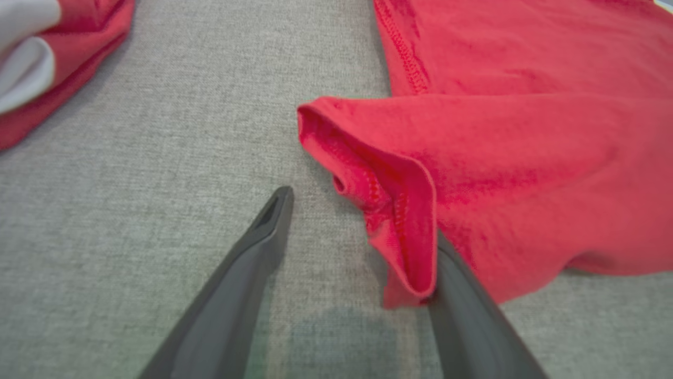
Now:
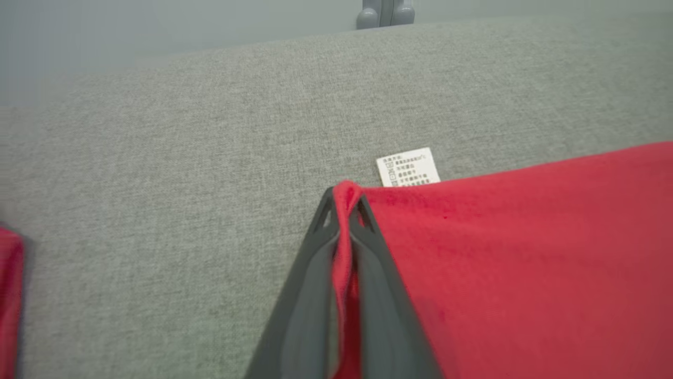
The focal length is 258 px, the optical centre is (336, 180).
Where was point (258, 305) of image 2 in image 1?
[308, 33]
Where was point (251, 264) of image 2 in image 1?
[305, 17]
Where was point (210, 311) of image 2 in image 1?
[275, 30]
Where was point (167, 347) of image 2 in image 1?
[243, 40]
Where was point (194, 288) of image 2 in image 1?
[265, 20]
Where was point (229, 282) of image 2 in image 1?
[289, 21]
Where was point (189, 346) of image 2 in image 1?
[259, 41]
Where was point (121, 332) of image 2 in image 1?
[210, 30]
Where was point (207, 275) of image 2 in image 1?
[274, 16]
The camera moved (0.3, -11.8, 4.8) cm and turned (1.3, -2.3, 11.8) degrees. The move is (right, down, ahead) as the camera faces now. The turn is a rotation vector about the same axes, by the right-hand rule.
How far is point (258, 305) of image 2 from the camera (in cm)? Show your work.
Same point in image 1: (308, 33)
Lens distortion: small
Without the rotation = (308, 33) rotated by (-1.3, 2.3, -11.8) degrees = (290, 49)
Shift in y = 49 − 305 = -256 px
Pixels from centre = 49 − 180 = -131 px
Depth = (focal length × move down − pixels from centre × move ahead) / shift = (258 × (-11.8) − (-131) × 4.8) / (-256) = (-3044.4 − (-628.8)) / (-256) = -2415.6 / (-256) = 9.4 cm
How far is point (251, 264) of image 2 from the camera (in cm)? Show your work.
Same point in image 1: (305, 17)
Lens distortion: small
Without the rotation = (305, 17) rotated by (-1.3, 2.3, -11.8) degrees = (284, 35)
Shift in y = 35 − 264 = -229 px
Pixels from centre = 35 − 180 = -145 px
Depth = (focal length × move down − pixels from centre × move ahead) / shift = (258 × (-11.8) − (-145) × 4.8) / (-229) = (-3044.4 − (-696)) / (-229) = -2348.4 / (-229) = 10.3 cm
